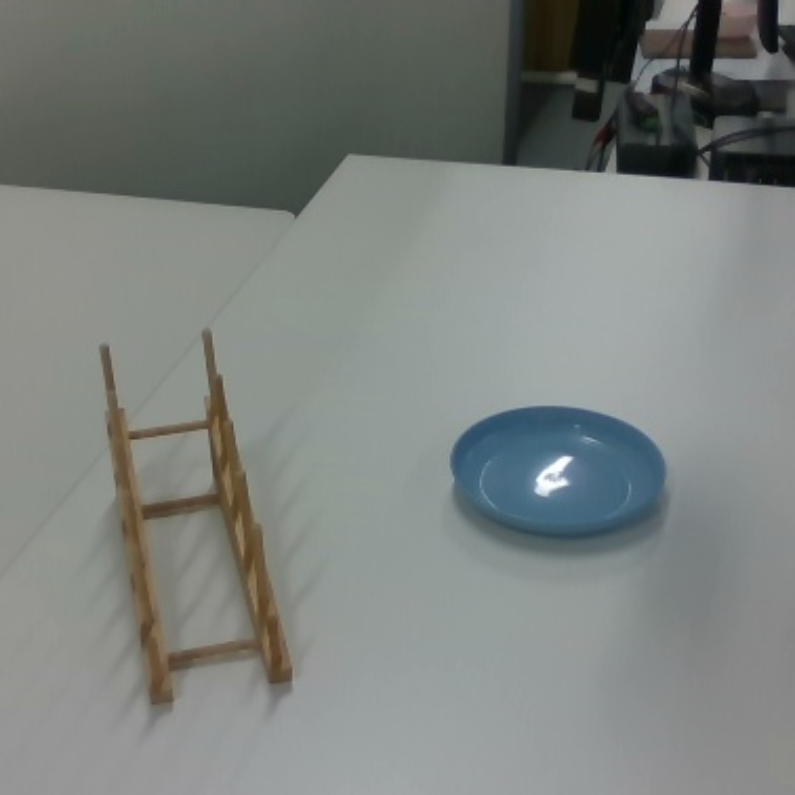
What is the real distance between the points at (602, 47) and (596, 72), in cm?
1.9
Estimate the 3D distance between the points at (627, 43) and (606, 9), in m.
0.128
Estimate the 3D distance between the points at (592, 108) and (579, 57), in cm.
4.3
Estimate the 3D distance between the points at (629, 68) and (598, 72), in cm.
12.3
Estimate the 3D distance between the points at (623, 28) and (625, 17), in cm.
0.8
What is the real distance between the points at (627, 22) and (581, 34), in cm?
4.9
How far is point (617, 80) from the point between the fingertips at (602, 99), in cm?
4.3
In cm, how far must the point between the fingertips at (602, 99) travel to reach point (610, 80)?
4.3
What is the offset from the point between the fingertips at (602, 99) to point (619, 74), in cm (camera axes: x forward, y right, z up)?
2.5, 2.1, 2.9
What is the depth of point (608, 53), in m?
0.990
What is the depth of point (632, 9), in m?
0.986
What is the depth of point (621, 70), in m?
1.083
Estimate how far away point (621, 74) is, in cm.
108.5
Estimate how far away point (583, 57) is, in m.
0.998
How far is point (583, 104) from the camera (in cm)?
101.2
